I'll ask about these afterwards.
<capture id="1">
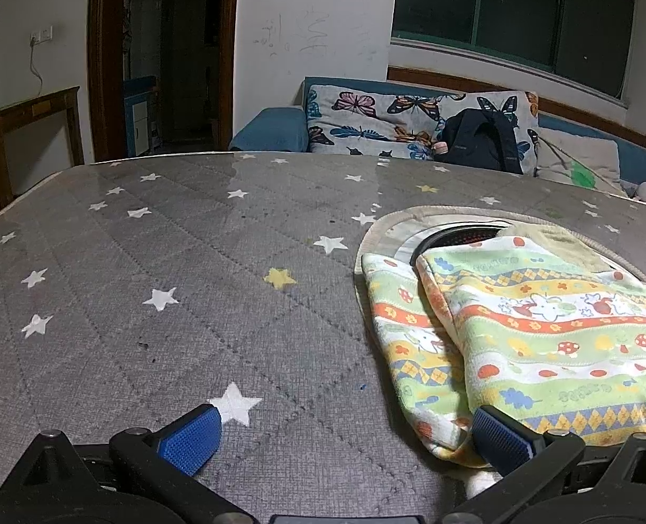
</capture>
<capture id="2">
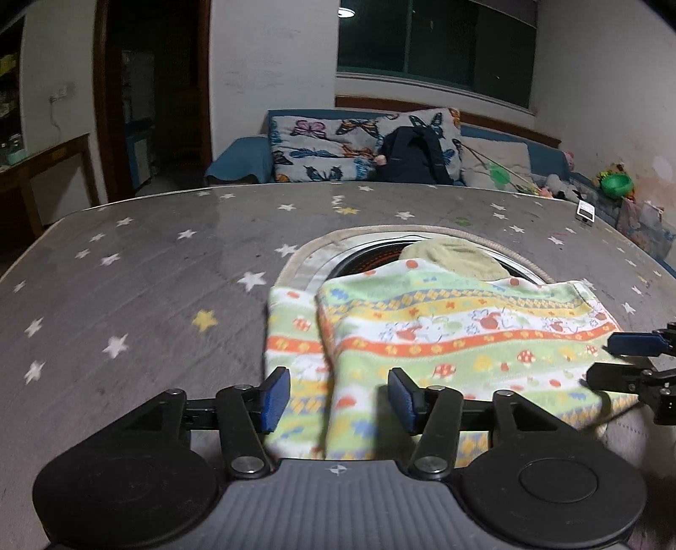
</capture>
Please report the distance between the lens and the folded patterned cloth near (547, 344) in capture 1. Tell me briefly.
Roughly 0.19 meters from the viewpoint.
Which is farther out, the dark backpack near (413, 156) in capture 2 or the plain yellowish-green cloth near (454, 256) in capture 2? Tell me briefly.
That's the dark backpack.
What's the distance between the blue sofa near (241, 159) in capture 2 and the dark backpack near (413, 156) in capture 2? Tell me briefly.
My estimate is 0.81 meters.
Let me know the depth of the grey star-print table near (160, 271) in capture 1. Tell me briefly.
Close to 0.25 meters.
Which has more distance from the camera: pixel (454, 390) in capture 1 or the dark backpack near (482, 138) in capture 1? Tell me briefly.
The dark backpack near (482, 138) in capture 1 is deeper.
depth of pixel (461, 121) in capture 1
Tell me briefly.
Roughly 1.42 meters from the viewpoint.
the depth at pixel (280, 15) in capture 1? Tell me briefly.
1.69 meters or so.
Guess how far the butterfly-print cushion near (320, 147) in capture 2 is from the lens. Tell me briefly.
It's about 1.56 meters away.
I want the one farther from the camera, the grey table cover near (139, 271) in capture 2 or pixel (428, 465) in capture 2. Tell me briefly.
I think the grey table cover near (139, 271) in capture 2.
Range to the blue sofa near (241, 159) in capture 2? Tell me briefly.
That's 1.14 meters.
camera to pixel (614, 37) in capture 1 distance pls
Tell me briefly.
2.08 meters or so.
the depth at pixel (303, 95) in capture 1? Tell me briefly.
Depth: 1.86 meters.
